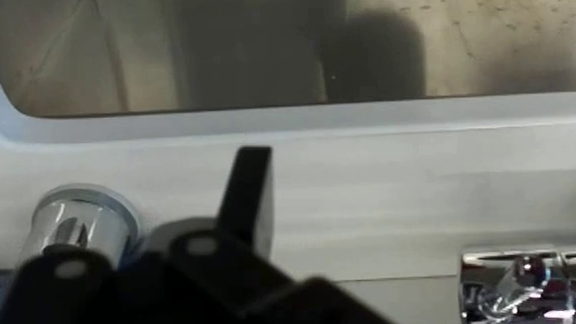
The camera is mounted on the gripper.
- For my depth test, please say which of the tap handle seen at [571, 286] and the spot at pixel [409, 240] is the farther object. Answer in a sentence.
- The spot at pixel [409, 240] is further away.
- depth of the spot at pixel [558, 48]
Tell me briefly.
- About 34.2 centimetres.
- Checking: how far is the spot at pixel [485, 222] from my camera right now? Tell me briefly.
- Estimated at 32.8 centimetres.
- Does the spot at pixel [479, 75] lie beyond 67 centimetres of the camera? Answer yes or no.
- No.
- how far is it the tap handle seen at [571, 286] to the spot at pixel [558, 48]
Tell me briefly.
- Roughly 13.3 centimetres.
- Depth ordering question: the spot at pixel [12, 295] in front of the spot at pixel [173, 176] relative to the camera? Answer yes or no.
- Yes.
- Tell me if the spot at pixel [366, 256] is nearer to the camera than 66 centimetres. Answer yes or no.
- Yes.
